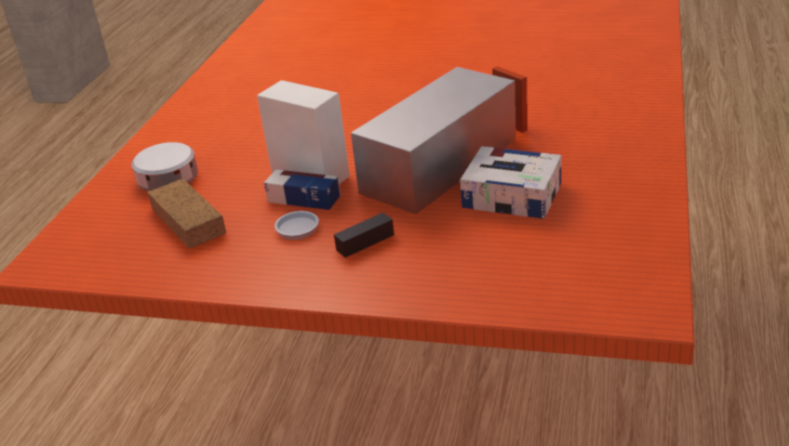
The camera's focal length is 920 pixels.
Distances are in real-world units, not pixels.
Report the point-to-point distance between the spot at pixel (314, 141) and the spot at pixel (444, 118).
about 16.5 centimetres
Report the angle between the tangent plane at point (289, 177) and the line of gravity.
about 90°
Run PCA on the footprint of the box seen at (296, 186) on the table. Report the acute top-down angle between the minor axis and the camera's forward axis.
about 20°
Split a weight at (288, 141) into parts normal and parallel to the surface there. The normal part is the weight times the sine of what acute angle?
about 0°
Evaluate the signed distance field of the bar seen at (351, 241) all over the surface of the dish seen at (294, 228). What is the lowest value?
about 4.6 centimetres
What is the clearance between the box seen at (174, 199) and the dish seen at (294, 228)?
about 6.2 centimetres
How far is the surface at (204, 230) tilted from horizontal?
about 90°
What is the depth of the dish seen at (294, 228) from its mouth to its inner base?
about 0.6 centimetres
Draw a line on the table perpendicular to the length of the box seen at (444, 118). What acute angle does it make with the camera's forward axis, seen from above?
about 51°
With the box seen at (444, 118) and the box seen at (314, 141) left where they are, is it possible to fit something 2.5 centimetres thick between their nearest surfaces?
yes
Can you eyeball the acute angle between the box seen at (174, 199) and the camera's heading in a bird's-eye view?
about 31°
